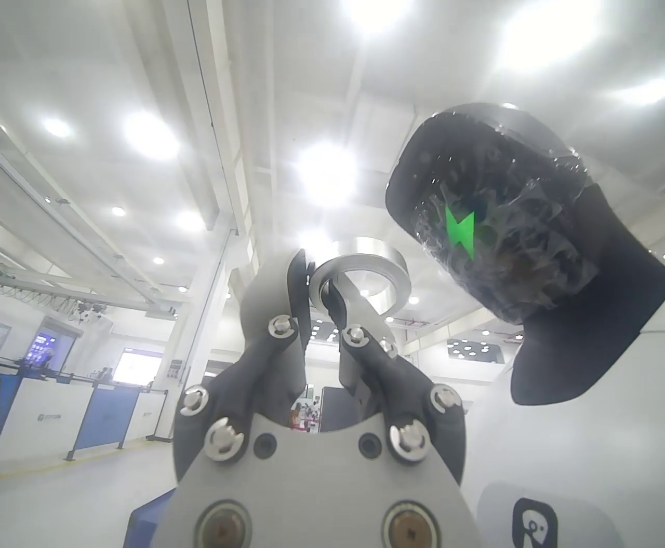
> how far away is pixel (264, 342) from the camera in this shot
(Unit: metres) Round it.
I'd say 0.09 m.
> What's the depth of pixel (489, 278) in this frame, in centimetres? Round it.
I'd say 23 cm.
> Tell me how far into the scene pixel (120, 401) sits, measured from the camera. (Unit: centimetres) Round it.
Its depth is about 405 cm.
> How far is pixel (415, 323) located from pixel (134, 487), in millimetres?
roughly 8573 mm
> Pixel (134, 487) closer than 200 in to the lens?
Yes
